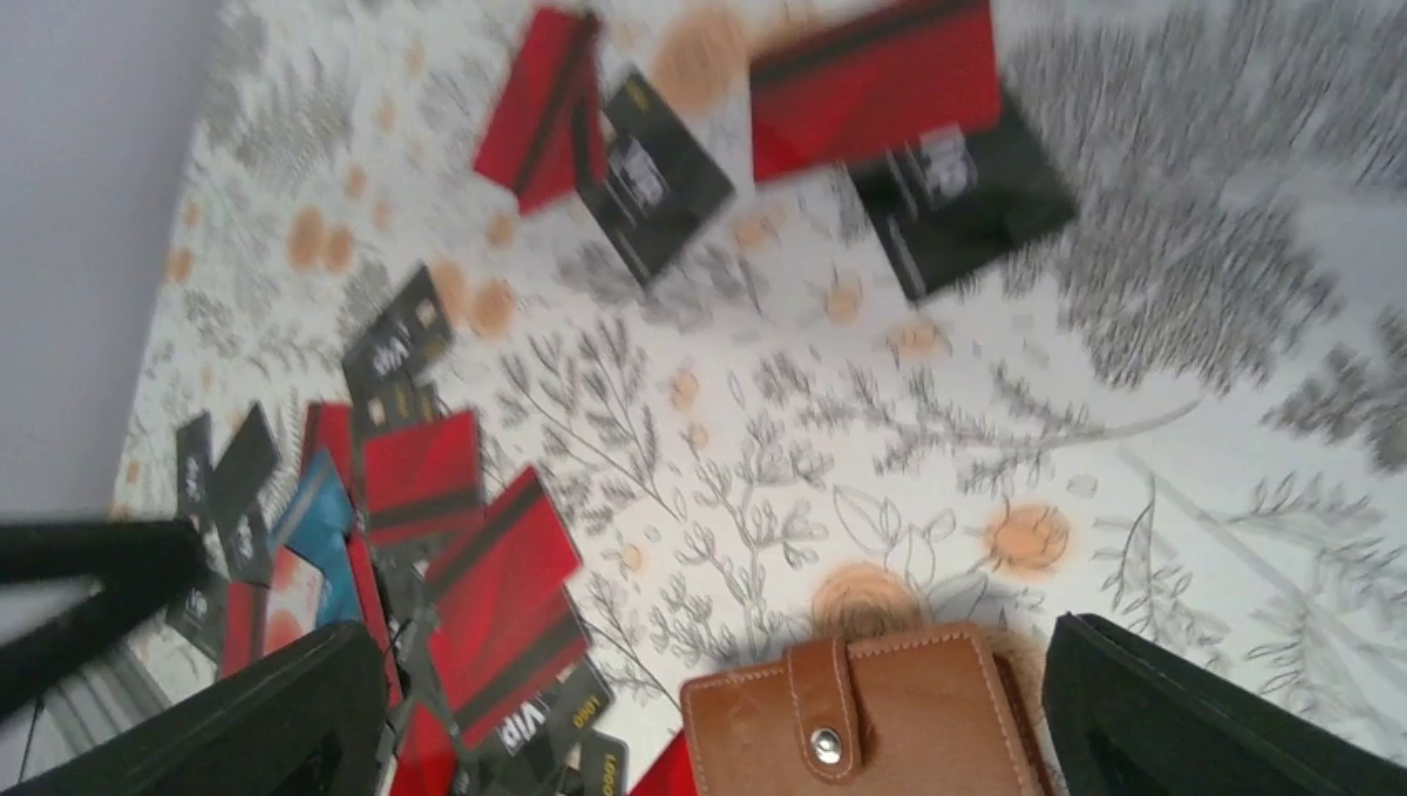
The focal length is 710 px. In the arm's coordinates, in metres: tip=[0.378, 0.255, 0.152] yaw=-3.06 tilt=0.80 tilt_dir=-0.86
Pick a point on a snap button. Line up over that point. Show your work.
Snap button: pixel (823, 738)
Where the gripper would land: (966, 587)
Error right in the image ≈ -0.039 m
Error up in the image ≈ -0.044 m
Image right, in the arm's axes = (cos(yaw), sin(yaw)) = (cos(-3.06), sin(-3.06)) = (-0.997, -0.082)
Image up, in the arm's axes = (-sin(yaw), cos(yaw)) = (0.082, -0.997)
Move = error right × image right + error up × image up = -0.039 × (-0.997, -0.082) + (-0.044) × (0.082, -0.997) = (0.035, 0.047) m
Target = tip + move = (0.378, 0.255) + (0.035, 0.047) = (0.413, 0.302) m
Length of the move = √(0.035² + 0.047²) = 0.059 m
Lined up before the move (within 0.02 m)? 0.059 ≥ 0.02, so no
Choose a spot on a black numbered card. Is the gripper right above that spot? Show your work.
Black numbered card: pixel (666, 189)
Where the gripper would land: (966, 587)
Error right in the image ≈ -0.103 m
Error up in the image ≈ 0.148 m
Image right, in the arm's axes = (cos(yaw), sin(yaw)) = (cos(-3.06), sin(-3.06)) = (-0.997, -0.082)
Image up, in the arm's axes = (-sin(yaw), cos(yaw)) = (0.082, -0.997)
Move = error right × image right + error up × image up = -0.103 × (-0.997, -0.082) + 0.148 × (0.082, -0.997) = (0.115, -0.139) m
Target = tip + move = (0.378, 0.255) + (0.115, -0.139) = (0.493, 0.116) m
Length of the move = √(0.115² + (-0.139)²) = 0.180 m
Lined up (within 0.02 m)? 0.180 ≥ 0.02, so no
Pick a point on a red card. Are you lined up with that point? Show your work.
Red card: pixel (886, 78)
Where the gripper would land: (966, 587)
Error right in the image ≈ -0.013 m
Error up in the image ≈ 0.163 m
Image right, in the arm's axes = (cos(yaw), sin(yaw)) = (cos(-3.06), sin(-3.06)) = (-0.997, -0.082)
Image up, in the arm's axes = (-sin(yaw), cos(yaw)) = (0.082, -0.997)
Move = error right × image right + error up × image up = -0.013 × (-0.997, -0.082) + 0.163 × (0.082, -0.997) = (0.026, -0.161) m
Target = tip + move = (0.378, 0.255) + (0.026, -0.161) = (0.404, 0.094) m
Length of the move = √(0.026² + (-0.161)²) = 0.163 m
Lined up (within 0.02 m)? 0.163 ≥ 0.02, so no
